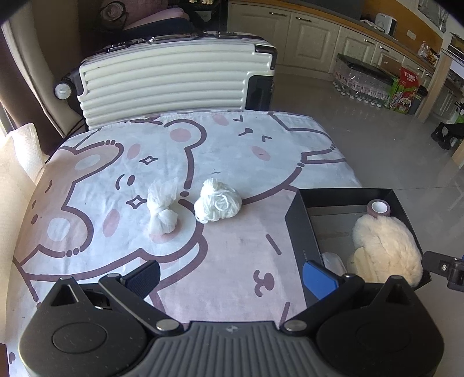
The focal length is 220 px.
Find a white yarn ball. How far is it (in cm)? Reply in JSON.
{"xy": [218, 202], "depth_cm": 29.3}
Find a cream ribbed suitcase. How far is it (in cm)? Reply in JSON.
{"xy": [136, 79], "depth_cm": 38.3}
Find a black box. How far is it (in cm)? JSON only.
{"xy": [315, 210], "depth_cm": 33.2}
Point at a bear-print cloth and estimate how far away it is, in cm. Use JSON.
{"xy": [232, 268], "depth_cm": 28.3}
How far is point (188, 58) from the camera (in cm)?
37.4
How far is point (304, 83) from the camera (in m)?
1.129
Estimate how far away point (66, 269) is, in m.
0.259
